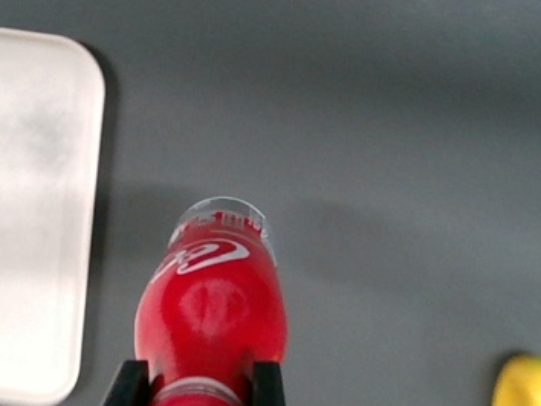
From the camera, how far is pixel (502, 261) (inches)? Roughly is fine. ~17 inches
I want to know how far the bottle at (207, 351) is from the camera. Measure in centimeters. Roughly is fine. ~15 centimeters
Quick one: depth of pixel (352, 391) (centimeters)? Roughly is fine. ~45 centimeters
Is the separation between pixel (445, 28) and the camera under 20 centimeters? no
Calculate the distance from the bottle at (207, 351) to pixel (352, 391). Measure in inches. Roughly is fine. ~13 inches
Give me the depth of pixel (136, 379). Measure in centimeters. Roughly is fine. ~14 centimeters
